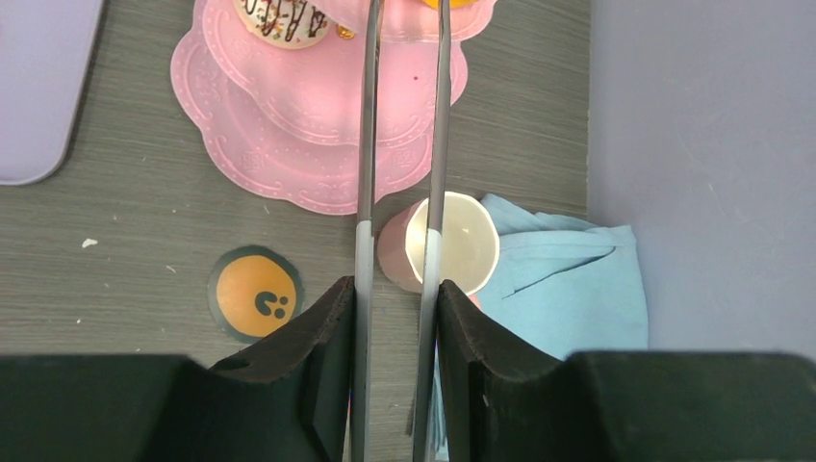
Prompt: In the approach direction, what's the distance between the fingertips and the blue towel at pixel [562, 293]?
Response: 156 millimetres

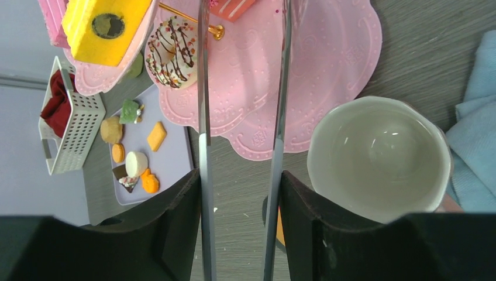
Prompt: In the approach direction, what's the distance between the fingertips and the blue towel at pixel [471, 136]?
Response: 32 millimetres

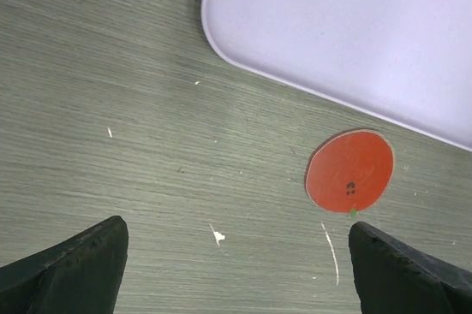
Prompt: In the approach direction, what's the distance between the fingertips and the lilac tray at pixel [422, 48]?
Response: 194 millimetres

